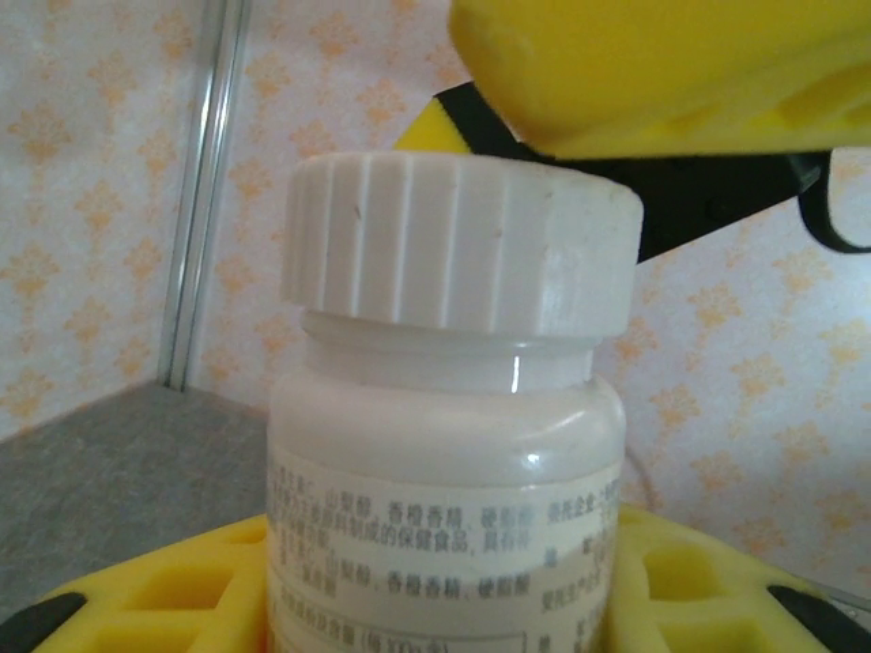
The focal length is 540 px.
Relative to the printed label at <385, 567>, how far left/right, up/down and forward/back is the bottle at <445, 429>, using the camera's directions?
0.005m right, then 0.013m up, then 0.001m back
vertically in the picture, does the printed label go down or up to reach the white ribbed cap at <415, 238>?
A) down
B) up
B
